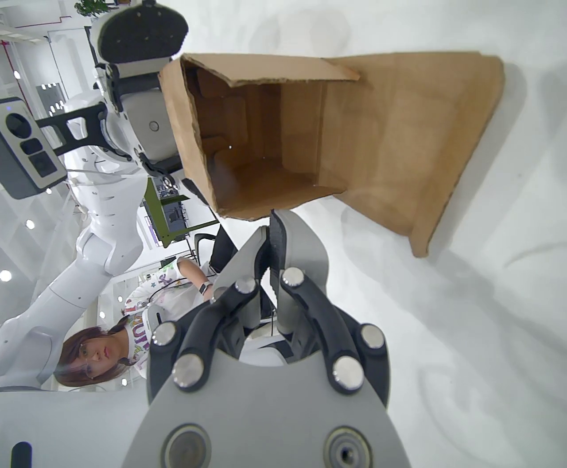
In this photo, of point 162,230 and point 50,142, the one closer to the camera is point 50,142.
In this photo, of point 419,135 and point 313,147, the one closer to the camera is point 419,135.
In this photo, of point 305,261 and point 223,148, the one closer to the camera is point 305,261.
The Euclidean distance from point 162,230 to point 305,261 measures 42.5 inches.
